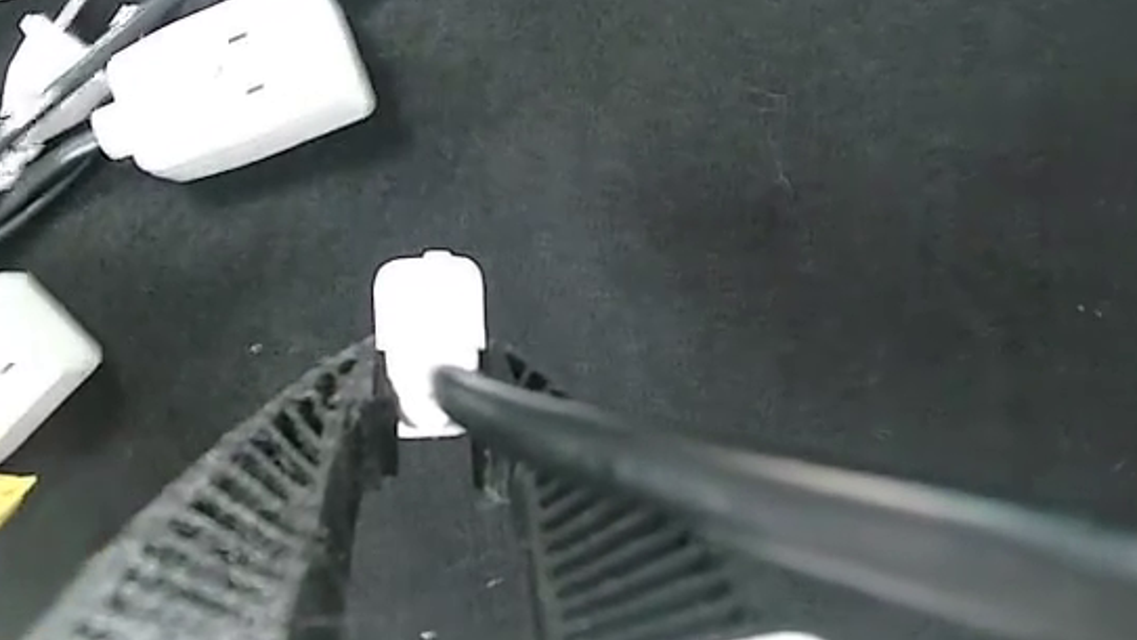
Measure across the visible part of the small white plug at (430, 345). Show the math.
Real size ≈ 1.5 cm
Endpoints: (376, 345), (485, 345)
Size in pixels = 485 − 376 = 109 px
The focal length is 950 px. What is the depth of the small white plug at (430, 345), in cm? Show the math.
Distance from the camera = focal length × real size / size in pixels = 950 × 1.5 / 109 = 13.1 cm
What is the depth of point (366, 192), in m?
0.211
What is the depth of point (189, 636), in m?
0.083
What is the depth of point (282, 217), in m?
0.213
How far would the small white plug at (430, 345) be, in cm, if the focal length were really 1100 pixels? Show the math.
Distance from the camera = focal length × real size / size in pixels = 1100 × 1.5 / 109 = 15.1 cm
